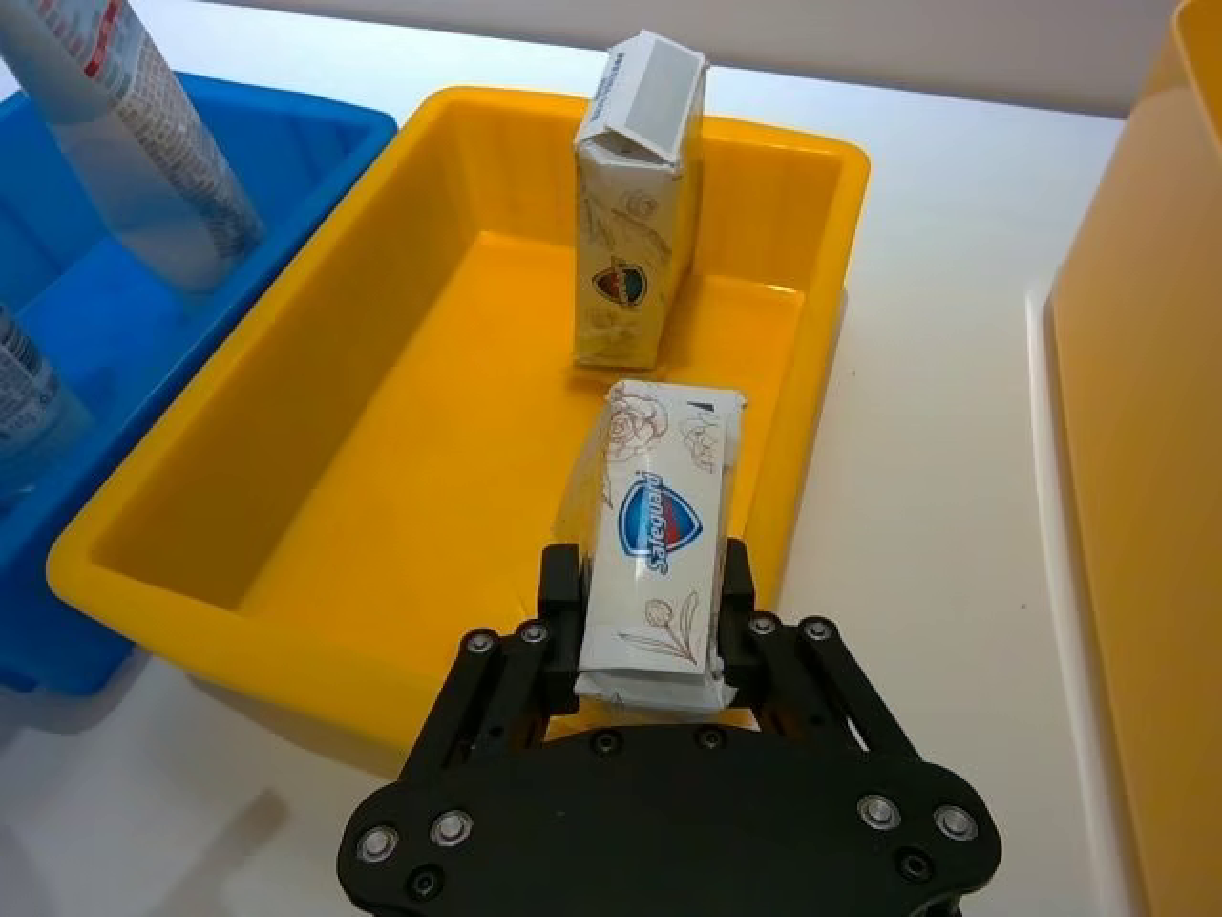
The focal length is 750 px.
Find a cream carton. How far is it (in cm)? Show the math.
Pixel: (669, 438)
Endpoints: (653, 707), (680, 387)
Size in the image = √((680 - 653)² + (707 - 387)²) = 321 px
Real size ≈ 6.5 cm
Depth = focal length × real size / size in the image = 750 × 6.5 / 321 = 15.2 cm
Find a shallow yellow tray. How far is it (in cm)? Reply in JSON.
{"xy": [340, 501], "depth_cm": 27.8}
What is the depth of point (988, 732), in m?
0.23
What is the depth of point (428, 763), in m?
0.12
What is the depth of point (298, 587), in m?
0.26
